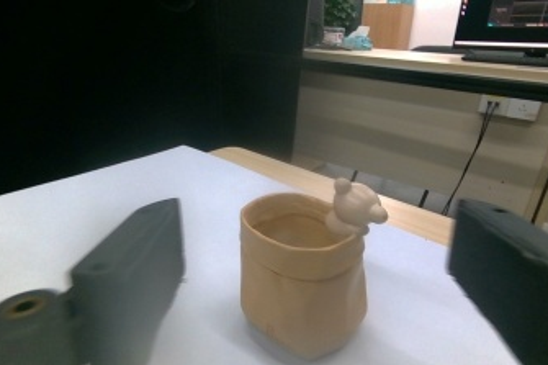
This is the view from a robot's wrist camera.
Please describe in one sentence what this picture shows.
A tan container with a small animal figure on its rim stands between two dark gripper fingers, with a desk and a screen in the background.

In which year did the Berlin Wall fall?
The Berlin Wall fell in 1989.

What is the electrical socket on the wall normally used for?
Supplying power to electrical devices

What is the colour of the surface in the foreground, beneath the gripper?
White

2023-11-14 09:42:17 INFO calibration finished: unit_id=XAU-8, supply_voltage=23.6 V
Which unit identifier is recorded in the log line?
The recorded unit identifier is XAU-8.

How much jaw opening does the cup at column 303, row 277 require, in cm?
~7 cm.

